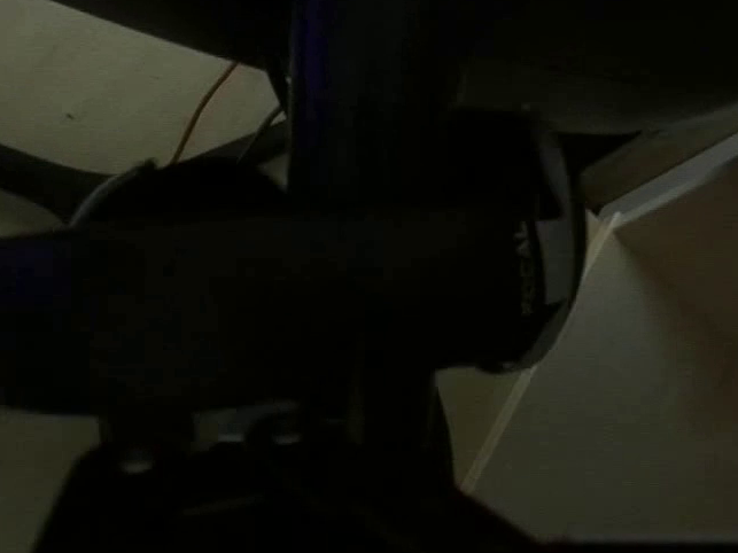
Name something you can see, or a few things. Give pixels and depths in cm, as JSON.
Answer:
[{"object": "small black over-ear headphones", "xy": [197, 311], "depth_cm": 16.3}]

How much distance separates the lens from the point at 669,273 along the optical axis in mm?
664

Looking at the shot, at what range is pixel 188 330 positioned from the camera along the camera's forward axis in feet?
0.536

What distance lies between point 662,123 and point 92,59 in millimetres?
349

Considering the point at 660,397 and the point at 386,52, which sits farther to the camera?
the point at 660,397

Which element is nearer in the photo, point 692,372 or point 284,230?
point 284,230

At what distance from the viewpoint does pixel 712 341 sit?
27.12 inches

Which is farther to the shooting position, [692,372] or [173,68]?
[692,372]

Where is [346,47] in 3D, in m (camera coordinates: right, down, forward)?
(-0.005, -0.053, 0.195)

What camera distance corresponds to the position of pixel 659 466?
629mm

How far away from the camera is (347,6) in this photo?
19.4cm

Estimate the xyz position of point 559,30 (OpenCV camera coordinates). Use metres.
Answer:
(0.077, -0.100, 0.333)

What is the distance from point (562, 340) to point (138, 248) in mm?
492

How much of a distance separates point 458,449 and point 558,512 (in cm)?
8.6

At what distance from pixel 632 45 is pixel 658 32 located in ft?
0.045

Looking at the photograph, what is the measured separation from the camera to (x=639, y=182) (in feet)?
2.159

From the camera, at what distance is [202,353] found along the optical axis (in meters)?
0.164

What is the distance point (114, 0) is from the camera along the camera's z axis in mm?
383
